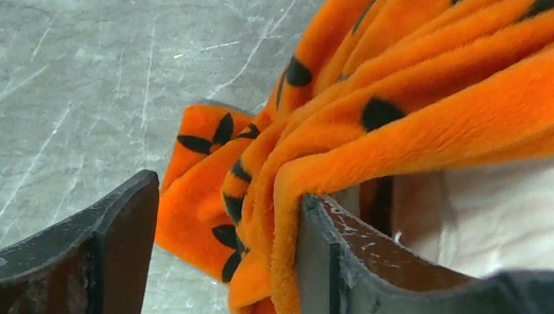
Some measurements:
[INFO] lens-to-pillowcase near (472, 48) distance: 0.145 m
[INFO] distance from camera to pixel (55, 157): 0.334 m
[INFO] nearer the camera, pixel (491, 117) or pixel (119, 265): Pixel (119, 265)
